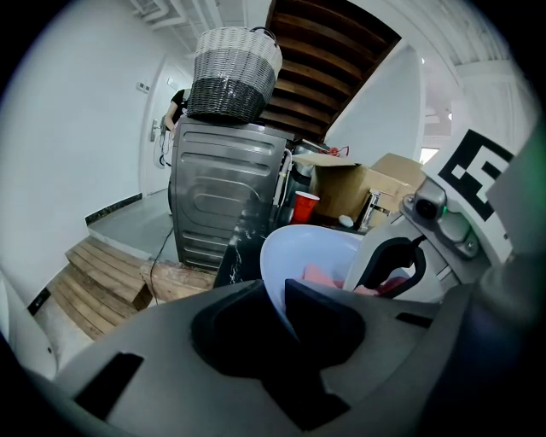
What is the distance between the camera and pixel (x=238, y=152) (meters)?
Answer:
0.508 meters
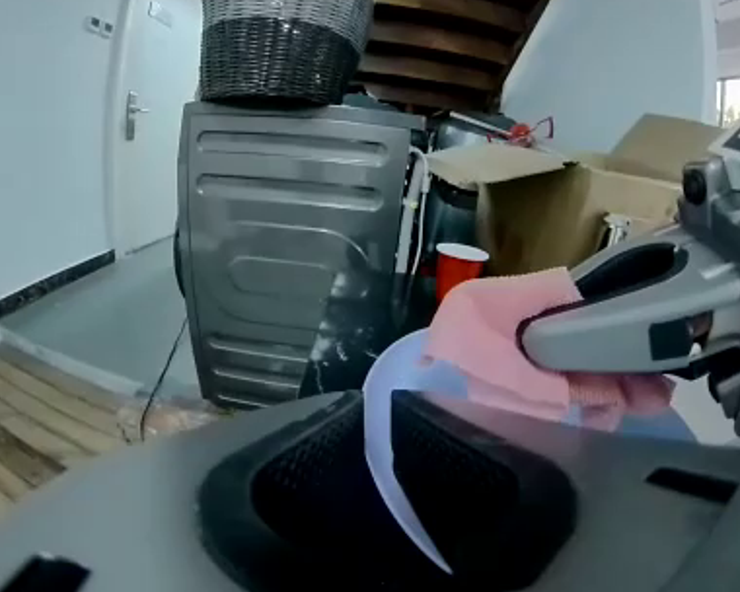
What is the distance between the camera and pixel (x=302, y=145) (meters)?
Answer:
0.536 meters
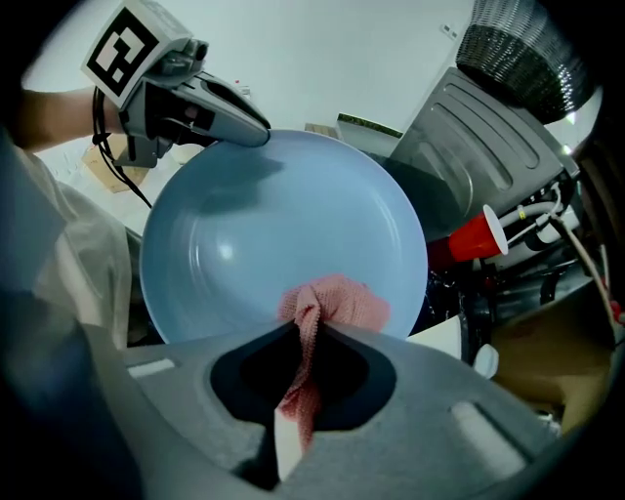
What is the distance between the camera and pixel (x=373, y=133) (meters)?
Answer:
1.473 meters
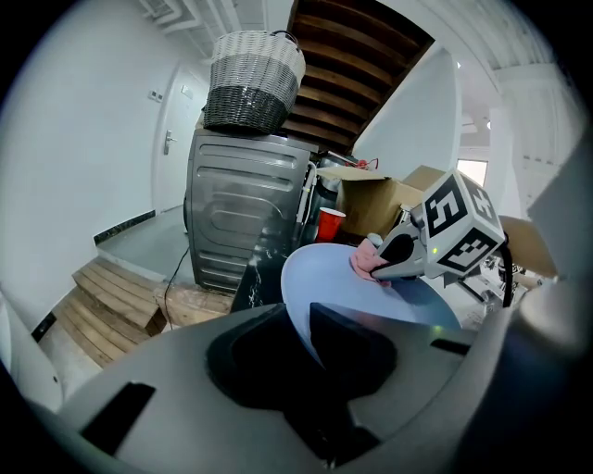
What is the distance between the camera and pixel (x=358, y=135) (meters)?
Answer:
1.754 meters
